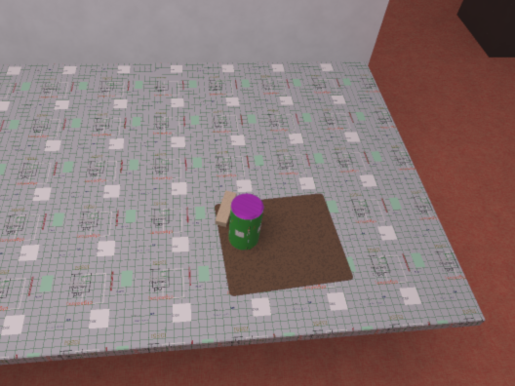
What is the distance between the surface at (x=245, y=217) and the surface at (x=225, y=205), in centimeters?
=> 15.5 cm
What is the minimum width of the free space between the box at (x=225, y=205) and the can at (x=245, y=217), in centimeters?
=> 1.4 cm
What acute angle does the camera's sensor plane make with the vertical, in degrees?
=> 51°
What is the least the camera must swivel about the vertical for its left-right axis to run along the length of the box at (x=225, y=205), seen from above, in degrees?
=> 78°
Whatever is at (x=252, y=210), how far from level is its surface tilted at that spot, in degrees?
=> 1°
